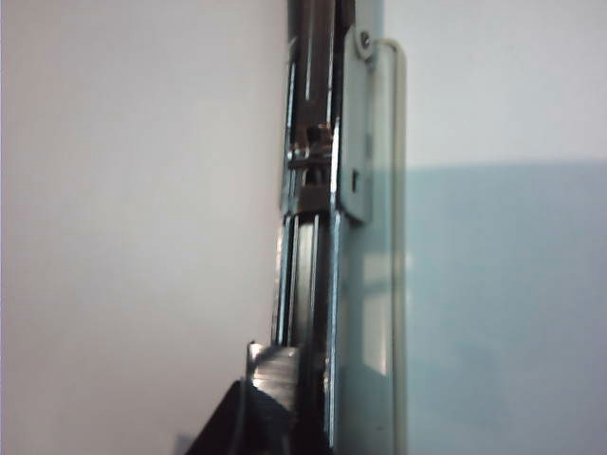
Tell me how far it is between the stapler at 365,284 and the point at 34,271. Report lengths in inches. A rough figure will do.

about 6 in

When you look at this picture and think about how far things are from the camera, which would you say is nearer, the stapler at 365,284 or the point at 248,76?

the stapler at 365,284

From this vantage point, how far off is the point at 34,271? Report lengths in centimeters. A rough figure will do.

about 19 cm

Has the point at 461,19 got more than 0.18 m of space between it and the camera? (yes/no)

no

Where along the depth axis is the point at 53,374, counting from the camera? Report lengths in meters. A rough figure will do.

about 0.18 m

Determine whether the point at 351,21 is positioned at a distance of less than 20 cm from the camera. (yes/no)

yes

